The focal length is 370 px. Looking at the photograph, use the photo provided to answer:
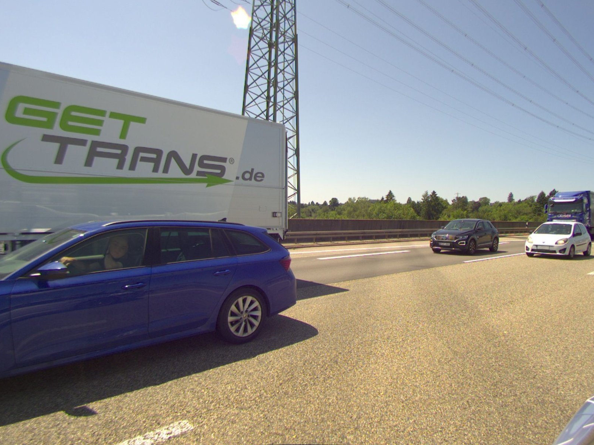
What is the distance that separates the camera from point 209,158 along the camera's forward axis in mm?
7491

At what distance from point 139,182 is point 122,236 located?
295cm

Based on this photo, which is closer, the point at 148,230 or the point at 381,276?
the point at 148,230

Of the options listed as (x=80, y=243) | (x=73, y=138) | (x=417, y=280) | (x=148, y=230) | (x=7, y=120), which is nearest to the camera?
(x=80, y=243)

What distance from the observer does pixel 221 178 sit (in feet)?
25.1

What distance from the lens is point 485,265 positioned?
1174cm

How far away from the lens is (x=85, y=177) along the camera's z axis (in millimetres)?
6076

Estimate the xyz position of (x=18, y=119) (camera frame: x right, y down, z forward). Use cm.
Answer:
(-411, -147, 550)

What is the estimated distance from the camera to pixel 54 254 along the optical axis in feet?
11.0

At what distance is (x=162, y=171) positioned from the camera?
688 centimetres

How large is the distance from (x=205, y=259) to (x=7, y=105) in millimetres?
3974

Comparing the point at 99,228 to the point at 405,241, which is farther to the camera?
the point at 405,241

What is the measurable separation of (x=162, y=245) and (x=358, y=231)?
1902 centimetres

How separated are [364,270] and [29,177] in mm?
7898

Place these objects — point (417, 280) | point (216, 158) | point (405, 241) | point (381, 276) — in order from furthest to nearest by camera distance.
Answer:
point (405, 241) → point (381, 276) → point (417, 280) → point (216, 158)

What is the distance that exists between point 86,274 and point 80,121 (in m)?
3.66

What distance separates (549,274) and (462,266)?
2410 millimetres

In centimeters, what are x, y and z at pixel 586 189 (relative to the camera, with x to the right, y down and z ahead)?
(2325, -254, 2917)

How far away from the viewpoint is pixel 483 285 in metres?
8.32

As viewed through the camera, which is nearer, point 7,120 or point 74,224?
point 74,224

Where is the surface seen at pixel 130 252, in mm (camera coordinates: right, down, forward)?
(-1790, 314, 3995)

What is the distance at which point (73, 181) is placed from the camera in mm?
5956

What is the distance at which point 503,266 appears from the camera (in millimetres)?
11625
